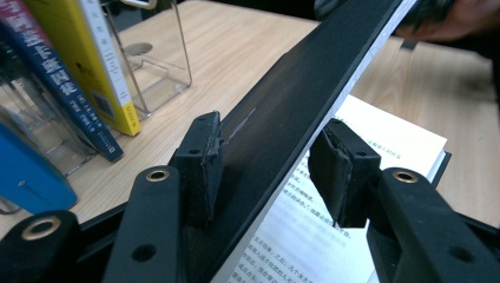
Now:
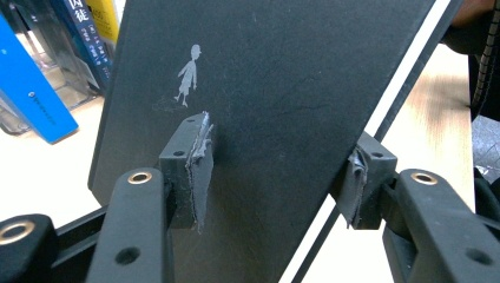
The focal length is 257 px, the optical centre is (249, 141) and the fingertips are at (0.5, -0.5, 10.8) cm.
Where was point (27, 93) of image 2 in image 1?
[18, 183]
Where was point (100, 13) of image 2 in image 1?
[90, 71]
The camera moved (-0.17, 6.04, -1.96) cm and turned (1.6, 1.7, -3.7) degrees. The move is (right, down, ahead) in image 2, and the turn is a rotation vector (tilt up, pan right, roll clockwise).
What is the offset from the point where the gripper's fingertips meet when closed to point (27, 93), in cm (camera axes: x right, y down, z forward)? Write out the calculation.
Match in image 1: (18, 183)
Lens distortion: small
Corrected for the turn = (18, 183) rotated by (-1.6, -1.7, 3.7) degrees = (0, 176)
Parallax in y = 176 - 93 = 83 px
Pixels from centre = 176 - 141 = 35 px
Depth = (focal length * move down - pixels from centre * move ahead) / parallax = (257 * 6.04 - 35 * (-1.96)) / 83 = (1552.28 - (-68.6)) / 83 = 1620.88 / 83 = 19.5 cm
Right of the camera ≈ -17.1 cm
Down from the camera ≈ -3.7 cm
From the fingertips = (right, down, depth) - fingertips = (-17.1, -3.7, 19.5) - (0.5, -0.5, 10.8) = (-17.6, -3.2, 8.7) cm
Between the fingers? no
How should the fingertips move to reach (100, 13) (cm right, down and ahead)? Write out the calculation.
Match in image 1: (90, 71)
Lens distortion: small
Corrected for the turn = (90, 71) rotated by (-1.6, -1.7, 3.7) degrees = (85, 67)
Parallax in y = 67 - 13 = 54 px
Pixels from centre = 67 - 141 = -74 px
Depth = (focal length * move down - pixels from centre * move ahead) / parallax = (257 * 6.04 - (-74) * (-1.96)) / 54 = (1552.28 - 145.04) / 54 = 1407.24 / 54 = 26.1 cm
Right of the camera ≈ -15.3 cm
Down from the camera ≈ -13.2 cm
From the fingertips = (right, down, depth) - fingertips = (-15.3, -13.2, 26.1) - (0.5, -0.5, 10.8) = (-15.8, -12.7, 15.3) cm
Between the fingers? no
